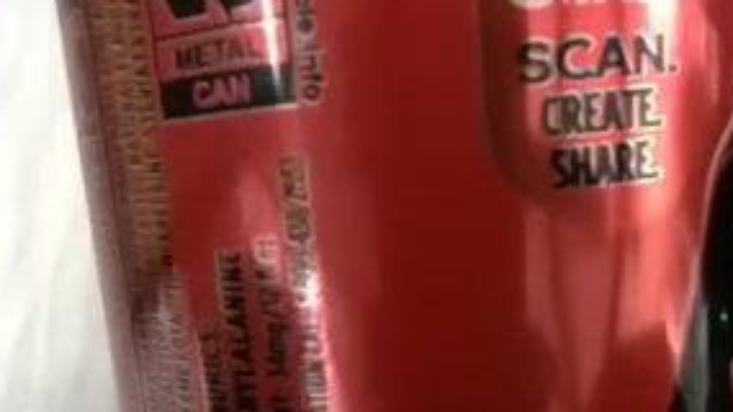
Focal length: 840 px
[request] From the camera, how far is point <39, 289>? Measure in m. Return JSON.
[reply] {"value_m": 0.165}
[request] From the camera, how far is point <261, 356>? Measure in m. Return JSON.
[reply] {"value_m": 0.060}
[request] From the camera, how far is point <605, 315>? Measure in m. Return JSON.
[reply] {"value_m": 0.058}
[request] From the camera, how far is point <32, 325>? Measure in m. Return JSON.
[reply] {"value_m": 0.162}
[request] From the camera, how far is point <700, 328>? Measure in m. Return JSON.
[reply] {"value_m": 0.060}
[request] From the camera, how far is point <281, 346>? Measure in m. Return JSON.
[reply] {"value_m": 0.059}
